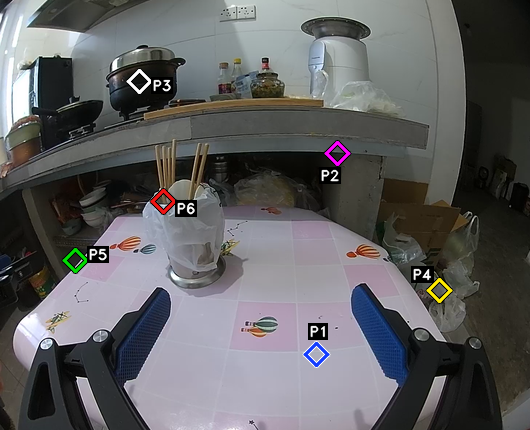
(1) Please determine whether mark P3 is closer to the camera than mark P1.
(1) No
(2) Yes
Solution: (1)
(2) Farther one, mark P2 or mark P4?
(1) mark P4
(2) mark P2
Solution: (1)
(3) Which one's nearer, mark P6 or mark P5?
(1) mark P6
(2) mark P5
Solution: (1)
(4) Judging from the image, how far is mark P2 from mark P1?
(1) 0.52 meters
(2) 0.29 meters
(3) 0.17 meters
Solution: (1)
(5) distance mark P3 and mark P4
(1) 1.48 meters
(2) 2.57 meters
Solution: (1)
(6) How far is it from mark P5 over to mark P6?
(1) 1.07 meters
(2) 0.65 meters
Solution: (1)
